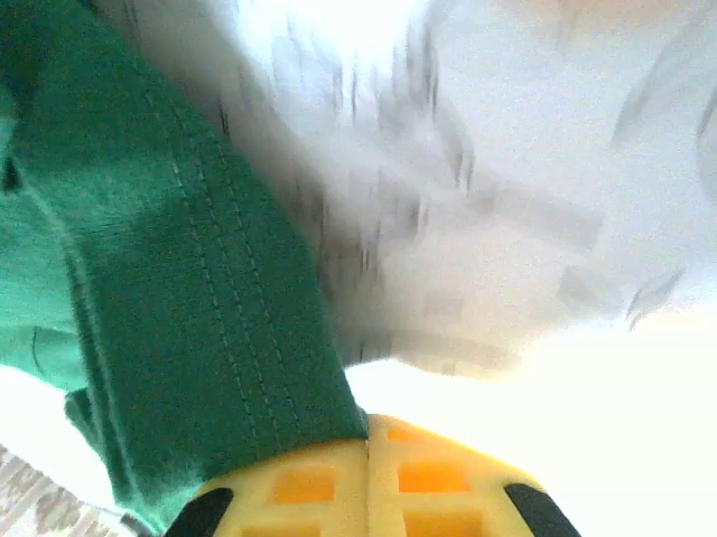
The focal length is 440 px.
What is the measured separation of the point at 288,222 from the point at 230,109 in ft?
0.07

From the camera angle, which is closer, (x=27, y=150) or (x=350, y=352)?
(x=27, y=150)

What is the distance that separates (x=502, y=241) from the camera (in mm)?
66

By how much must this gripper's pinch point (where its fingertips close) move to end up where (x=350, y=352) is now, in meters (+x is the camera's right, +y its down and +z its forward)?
(-0.004, -0.016, 0.008)

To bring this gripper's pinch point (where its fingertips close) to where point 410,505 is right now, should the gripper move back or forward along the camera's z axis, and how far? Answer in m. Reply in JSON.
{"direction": "back", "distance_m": 0.035}

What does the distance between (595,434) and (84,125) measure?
0.11 m

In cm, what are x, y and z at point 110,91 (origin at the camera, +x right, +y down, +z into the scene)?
(-4.0, -2.8, 6.9)

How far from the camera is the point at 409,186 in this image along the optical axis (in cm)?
6.6

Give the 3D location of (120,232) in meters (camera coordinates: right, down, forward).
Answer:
(-0.041, -0.006, 0.074)

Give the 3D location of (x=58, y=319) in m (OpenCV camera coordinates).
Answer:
(-0.074, 0.012, 0.105)

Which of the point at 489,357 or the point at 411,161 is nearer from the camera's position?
the point at 411,161

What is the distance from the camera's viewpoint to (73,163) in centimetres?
7.1

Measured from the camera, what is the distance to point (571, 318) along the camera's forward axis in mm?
70

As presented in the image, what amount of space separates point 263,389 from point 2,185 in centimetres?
5.8

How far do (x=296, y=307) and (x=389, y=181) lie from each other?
0.03 m

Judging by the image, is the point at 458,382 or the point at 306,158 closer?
the point at 306,158

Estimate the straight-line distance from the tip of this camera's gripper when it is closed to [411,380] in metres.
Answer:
0.01

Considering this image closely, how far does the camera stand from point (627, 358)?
0.231 ft

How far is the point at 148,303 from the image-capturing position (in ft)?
0.25

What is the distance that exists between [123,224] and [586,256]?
0.07 m

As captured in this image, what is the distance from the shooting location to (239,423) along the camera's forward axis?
77 millimetres

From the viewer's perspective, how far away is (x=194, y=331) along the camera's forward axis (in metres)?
0.08

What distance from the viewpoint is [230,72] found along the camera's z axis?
2.59 inches

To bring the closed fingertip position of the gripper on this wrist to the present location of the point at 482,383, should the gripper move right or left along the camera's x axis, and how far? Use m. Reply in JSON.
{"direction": "right", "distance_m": 0.024}
